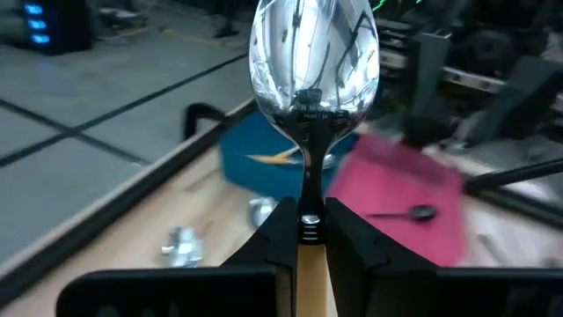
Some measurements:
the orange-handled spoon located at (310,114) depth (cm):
9.1
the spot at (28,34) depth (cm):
247.1
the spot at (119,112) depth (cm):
207.5
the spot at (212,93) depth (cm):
265.1
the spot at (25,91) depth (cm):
202.6
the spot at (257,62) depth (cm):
9.1
